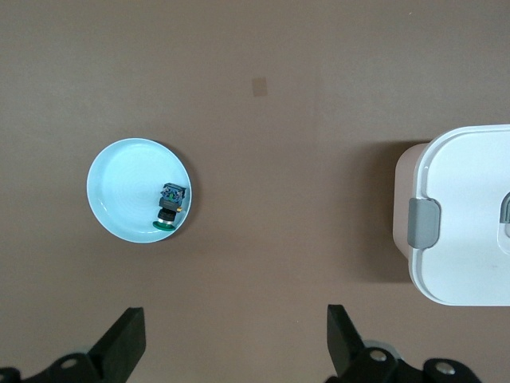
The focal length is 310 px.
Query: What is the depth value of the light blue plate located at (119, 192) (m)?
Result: Around 0.554 metres.
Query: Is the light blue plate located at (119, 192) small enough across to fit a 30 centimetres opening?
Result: Yes.
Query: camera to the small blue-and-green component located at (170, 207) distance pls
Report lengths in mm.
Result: Depth: 526 millimetres.
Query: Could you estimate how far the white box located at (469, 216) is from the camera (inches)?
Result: 15.3 inches or so.
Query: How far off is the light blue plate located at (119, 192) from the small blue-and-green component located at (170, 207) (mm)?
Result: Roughly 106 millimetres.
